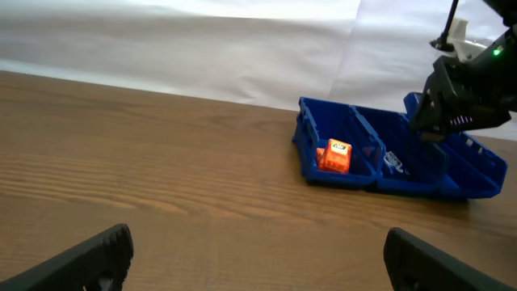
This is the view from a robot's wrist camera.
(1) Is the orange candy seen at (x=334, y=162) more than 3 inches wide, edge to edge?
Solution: no
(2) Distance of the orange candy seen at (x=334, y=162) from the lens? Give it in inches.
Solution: I'd estimate 15 inches.
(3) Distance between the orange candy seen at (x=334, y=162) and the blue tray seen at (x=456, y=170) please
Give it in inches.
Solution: Roughly 10 inches.
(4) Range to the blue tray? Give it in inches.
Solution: Roughly 18 inches.
